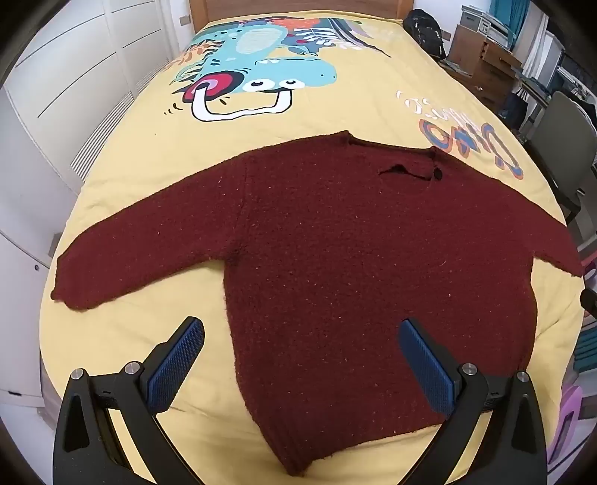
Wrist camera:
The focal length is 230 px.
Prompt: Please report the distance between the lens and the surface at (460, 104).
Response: 53.4 cm.

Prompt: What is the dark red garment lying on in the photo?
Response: A yellow bedspread

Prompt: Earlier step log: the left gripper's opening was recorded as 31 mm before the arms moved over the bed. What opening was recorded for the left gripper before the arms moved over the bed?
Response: 31 mm

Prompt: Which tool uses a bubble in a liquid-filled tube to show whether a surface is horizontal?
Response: A spirit level

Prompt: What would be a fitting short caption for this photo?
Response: Robot grippers above a sweater on a bed

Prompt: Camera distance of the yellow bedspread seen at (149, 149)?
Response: 41.3 cm.

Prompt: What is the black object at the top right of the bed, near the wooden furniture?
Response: It is a black backpack.

